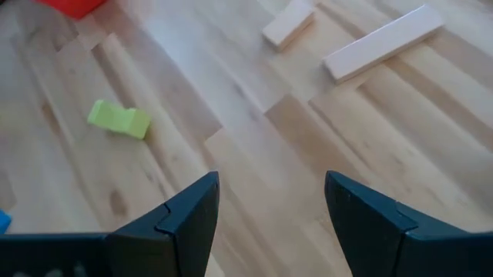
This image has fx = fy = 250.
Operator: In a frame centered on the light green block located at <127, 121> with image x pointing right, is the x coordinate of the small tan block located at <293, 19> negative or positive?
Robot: Positive
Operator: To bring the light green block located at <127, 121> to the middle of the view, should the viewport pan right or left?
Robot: Left
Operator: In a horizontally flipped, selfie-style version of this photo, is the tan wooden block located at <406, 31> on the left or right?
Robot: Left
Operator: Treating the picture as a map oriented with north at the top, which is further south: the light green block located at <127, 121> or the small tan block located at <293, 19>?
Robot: The light green block
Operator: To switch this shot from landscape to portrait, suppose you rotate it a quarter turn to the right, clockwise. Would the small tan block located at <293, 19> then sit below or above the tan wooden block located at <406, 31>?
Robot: Above
